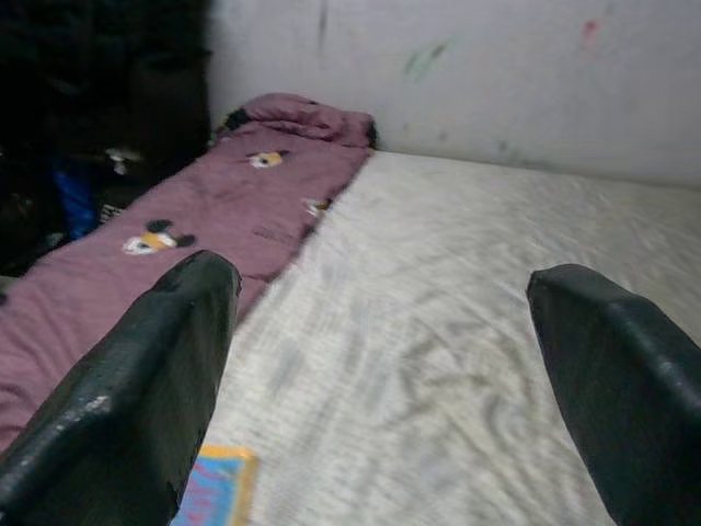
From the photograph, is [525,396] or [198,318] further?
[525,396]

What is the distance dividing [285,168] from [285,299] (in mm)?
539

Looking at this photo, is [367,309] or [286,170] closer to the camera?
[367,309]

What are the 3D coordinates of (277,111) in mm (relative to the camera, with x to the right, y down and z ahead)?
(-236, -465, 1408)

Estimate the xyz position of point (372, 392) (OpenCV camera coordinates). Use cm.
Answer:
(2.8, 18.3, 60.6)

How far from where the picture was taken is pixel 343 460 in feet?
1.700

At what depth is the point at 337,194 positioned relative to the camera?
1.135m

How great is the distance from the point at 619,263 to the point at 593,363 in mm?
982

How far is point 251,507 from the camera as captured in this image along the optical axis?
469 mm

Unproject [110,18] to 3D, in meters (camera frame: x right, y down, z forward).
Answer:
(-0.568, -0.563, 1.040)

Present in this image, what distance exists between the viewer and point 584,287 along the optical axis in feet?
0.277

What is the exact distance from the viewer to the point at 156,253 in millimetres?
852

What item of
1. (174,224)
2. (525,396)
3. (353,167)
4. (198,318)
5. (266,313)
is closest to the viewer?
(198,318)

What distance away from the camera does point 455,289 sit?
813mm

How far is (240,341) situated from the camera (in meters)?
0.676

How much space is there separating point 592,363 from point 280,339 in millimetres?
634

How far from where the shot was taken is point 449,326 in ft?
2.392

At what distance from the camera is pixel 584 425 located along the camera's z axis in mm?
82

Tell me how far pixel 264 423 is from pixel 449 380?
0.260m

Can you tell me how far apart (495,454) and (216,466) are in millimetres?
327

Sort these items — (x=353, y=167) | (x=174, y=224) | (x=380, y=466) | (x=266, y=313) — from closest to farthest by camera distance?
(x=380, y=466) < (x=266, y=313) < (x=174, y=224) < (x=353, y=167)

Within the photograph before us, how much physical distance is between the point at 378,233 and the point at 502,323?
0.348 meters

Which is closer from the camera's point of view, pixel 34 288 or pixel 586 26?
pixel 34 288
